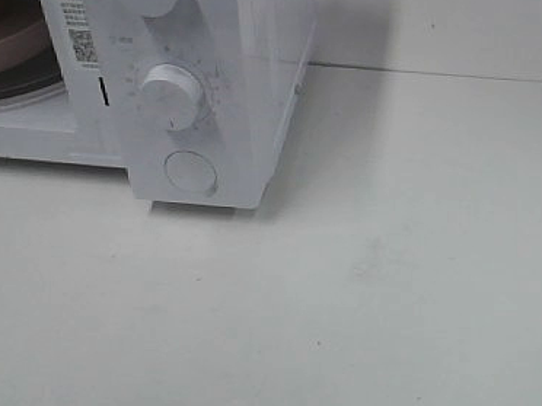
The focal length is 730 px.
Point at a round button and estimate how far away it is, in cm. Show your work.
Pixel: (171, 92)
Edges: (155, 121), (188, 72)
Span in pixels = √((188 − 155)² + (121 − 72)²) = 59 px
Actual span ≈ 3.8 cm
Depth = focal length × actual span ÷ span in pixels = 730 × 3.8 ÷ 59 = 47.0 cm
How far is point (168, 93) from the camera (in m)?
0.449
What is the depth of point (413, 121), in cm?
64.4
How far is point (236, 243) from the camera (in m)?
0.531
